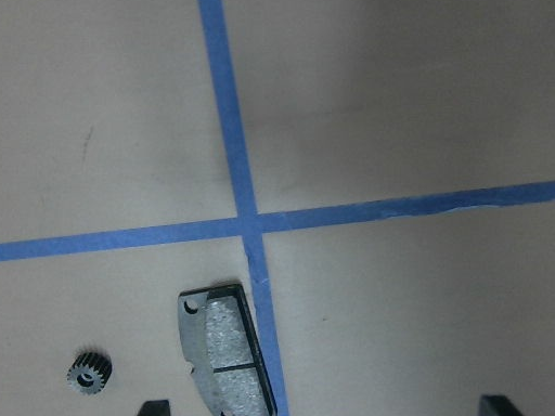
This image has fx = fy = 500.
<question>Please report the distance between the lens and point (551, 11). [inches]</question>
<answer>approximately 8.3 inches</answer>
<question>farther from camera: point (519, 18) or point (65, 181)?</question>
<answer>point (65, 181)</answer>
<question>Give me the range from the camera to point (369, 205). [inches]</question>
<answer>approximately 9.7 inches</answer>
<question>Estimate the distance from the camera to point (553, 193). [inches]</question>
<answer>approximately 9.4 inches</answer>
<question>So how far away from us is point (352, 111) in this picture, in inches?</question>
<answer>approximately 9.1 inches</answer>
<question>Point (519, 18) to point (369, 205), how far, in inches?</question>
<answer>approximately 4.0 inches</answer>
<question>From this vantage point, how far off is point (215, 290), in inches?</question>
<answer>approximately 10.4 inches</answer>
<question>Can you estimate how far point (352, 111) is from point (551, 11), in inches?</question>
<answer>approximately 3.6 inches</answer>
